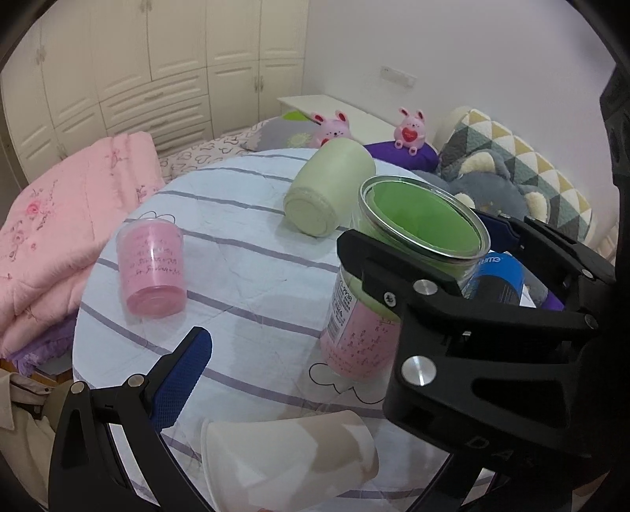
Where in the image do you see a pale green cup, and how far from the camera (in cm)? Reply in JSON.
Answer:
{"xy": [327, 189], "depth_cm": 22.1}

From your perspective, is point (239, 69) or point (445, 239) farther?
point (239, 69)

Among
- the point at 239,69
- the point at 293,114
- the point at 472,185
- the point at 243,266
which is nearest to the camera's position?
the point at 243,266

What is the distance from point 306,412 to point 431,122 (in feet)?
4.291

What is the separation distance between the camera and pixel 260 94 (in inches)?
60.89

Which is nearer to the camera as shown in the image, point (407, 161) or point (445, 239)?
point (445, 239)

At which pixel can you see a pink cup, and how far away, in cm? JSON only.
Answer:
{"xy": [154, 268], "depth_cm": 15.9}

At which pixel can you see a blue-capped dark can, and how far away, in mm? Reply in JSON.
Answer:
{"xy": [496, 280], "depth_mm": 167}

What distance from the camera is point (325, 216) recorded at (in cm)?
22.6

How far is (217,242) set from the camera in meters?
0.239

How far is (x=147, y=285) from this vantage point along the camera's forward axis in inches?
5.90

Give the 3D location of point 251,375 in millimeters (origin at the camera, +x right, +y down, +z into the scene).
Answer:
(-44, 87, 164)

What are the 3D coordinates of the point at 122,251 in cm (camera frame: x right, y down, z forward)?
(-15.7, -0.7, 15.8)

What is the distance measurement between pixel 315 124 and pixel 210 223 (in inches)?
40.78

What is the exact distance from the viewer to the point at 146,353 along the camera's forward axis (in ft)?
0.522

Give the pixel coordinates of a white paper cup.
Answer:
(288, 457)

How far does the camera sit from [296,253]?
24.0cm

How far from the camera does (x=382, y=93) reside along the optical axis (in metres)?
1.131

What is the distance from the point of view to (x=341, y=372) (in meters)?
0.162

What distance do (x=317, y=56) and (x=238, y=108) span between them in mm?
727

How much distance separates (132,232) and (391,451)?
26.8 centimetres
